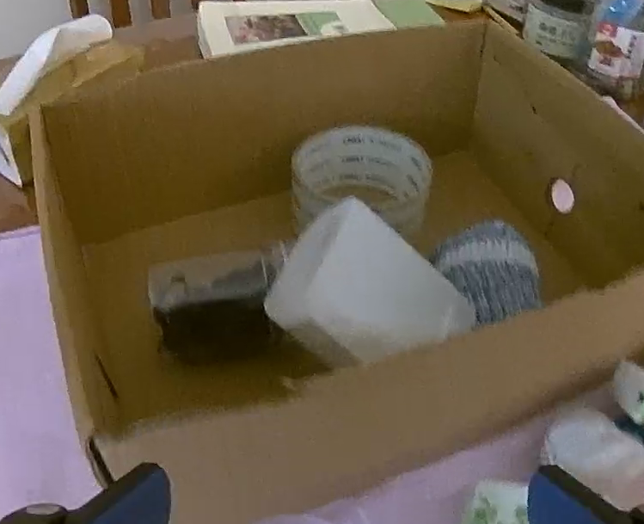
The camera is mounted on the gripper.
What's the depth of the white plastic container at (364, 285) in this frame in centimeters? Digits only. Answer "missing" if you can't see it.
27.0

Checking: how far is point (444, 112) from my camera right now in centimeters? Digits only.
43.0

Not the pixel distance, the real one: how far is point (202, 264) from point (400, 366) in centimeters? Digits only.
14.7

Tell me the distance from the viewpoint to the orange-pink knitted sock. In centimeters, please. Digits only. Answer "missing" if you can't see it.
missing

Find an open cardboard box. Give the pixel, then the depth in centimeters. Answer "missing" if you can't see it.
(357, 431), 22.0 centimeters

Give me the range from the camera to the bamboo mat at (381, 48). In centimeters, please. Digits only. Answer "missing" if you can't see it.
missing

